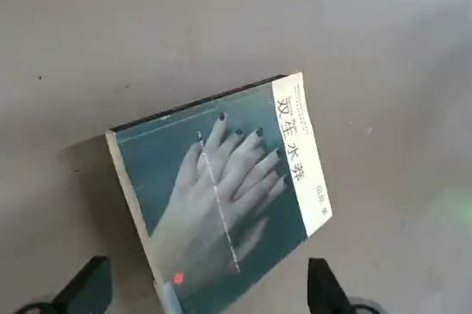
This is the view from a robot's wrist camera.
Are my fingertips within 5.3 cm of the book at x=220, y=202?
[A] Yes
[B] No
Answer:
B
